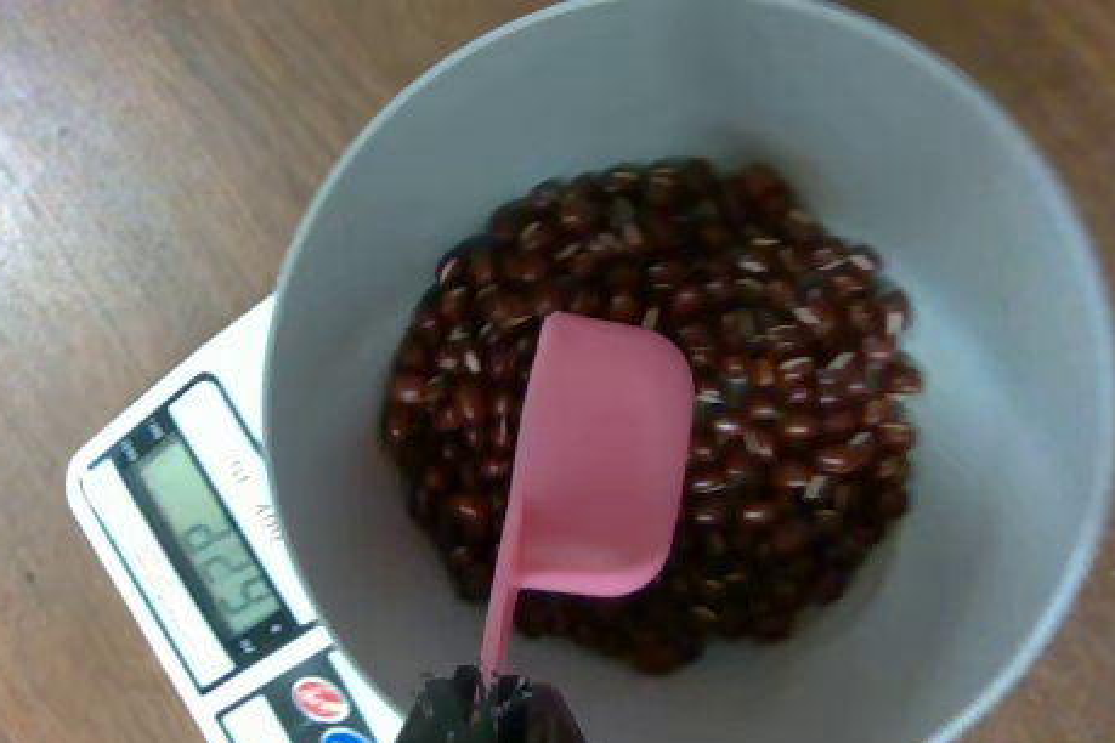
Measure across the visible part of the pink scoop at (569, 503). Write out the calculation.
Physical size ≈ 2.3 cm
Opposite edges: (510, 493), (673, 521)
Size in pixels = √((673 - 510)² + (521 - 493)²) = 165 px
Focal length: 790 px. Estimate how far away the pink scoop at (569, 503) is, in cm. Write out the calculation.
Distance from the camera = focal length × physical size / size in pixels = 790 × 2.3 / 165 = 11.0 cm
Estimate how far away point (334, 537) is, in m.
0.131
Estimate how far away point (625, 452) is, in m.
0.112
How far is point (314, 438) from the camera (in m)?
0.132
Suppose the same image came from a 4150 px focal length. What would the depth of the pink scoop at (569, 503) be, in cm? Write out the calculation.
Distance from the camera = focal length × physical size / size in pixels = 4150 × 2.3 / 165 = 57.8 cm
